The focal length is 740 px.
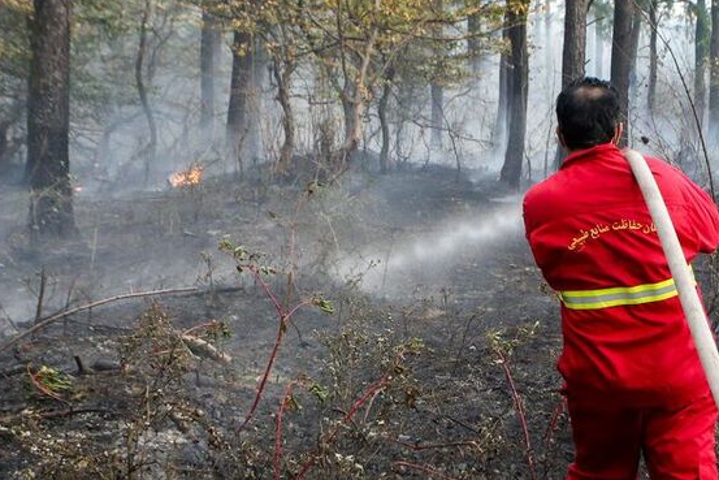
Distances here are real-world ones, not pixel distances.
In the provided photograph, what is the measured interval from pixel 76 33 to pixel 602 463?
18.4m

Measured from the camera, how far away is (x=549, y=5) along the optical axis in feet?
49.7

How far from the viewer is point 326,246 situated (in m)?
9.35

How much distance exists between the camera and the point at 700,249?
8.13ft

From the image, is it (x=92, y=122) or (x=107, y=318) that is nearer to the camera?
(x=107, y=318)

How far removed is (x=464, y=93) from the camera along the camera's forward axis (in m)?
21.5

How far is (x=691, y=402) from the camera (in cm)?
233

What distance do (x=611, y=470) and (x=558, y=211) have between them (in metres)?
0.93

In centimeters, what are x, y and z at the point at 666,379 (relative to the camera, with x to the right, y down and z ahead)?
(100, 46, 229)

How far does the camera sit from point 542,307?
7674 mm

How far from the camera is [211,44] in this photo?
79.3 ft

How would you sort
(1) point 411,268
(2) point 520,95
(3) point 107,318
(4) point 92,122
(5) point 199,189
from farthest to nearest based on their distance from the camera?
(4) point 92,122 > (2) point 520,95 > (5) point 199,189 > (1) point 411,268 > (3) point 107,318

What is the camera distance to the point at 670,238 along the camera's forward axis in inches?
87.2

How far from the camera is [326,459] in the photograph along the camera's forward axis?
356cm

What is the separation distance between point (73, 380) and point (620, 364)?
369 centimetres

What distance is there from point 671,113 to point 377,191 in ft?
56.4

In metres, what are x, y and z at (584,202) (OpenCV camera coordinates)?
(0.78, -0.13, 2.47)

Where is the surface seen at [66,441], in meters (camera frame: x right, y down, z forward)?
(-1.21, 0.86, 3.58)

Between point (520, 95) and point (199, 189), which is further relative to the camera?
point (520, 95)

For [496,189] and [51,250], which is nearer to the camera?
[51,250]

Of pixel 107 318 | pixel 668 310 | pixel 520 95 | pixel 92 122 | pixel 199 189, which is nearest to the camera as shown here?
pixel 668 310

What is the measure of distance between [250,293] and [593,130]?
18.8 feet

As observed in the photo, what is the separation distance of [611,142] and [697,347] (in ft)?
2.78
